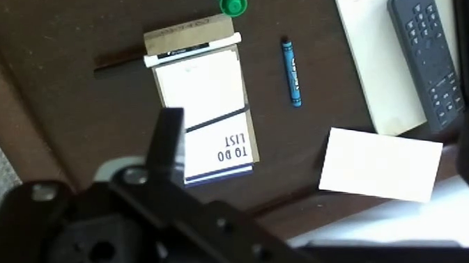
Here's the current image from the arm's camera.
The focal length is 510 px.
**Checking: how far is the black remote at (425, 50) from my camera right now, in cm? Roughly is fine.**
Around 49 centimeters.

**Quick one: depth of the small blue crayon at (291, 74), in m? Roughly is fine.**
Around 0.51 meters.

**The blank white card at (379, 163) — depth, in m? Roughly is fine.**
Around 0.57 meters.

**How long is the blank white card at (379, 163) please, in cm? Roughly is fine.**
Around 13 centimeters.

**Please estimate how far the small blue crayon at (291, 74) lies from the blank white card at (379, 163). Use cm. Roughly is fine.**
Around 16 centimeters.

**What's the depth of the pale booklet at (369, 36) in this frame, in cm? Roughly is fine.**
Around 50 centimeters.

